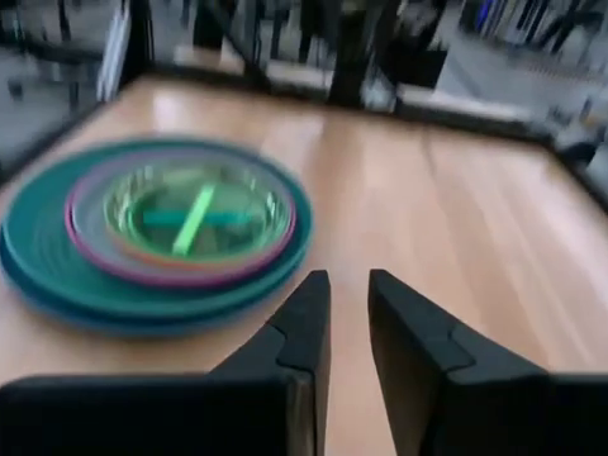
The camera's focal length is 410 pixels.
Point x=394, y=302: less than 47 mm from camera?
Nope.
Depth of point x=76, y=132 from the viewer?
506 mm.
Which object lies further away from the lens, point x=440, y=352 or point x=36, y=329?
Point x=36, y=329.
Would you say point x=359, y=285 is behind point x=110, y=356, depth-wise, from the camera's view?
Yep.
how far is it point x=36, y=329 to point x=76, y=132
309 mm.
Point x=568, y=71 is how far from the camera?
4241 mm.
